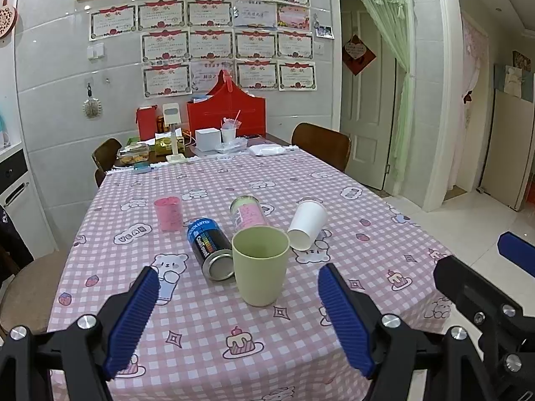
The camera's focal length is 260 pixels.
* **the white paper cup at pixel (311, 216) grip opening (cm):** 5.9
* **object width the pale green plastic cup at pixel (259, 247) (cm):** 7.1
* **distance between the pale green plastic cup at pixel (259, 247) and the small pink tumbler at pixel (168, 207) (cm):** 23.9
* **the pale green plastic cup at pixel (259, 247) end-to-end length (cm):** 12.2
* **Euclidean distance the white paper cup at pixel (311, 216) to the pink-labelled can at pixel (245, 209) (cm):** 13.0
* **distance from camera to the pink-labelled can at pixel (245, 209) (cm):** 51.5
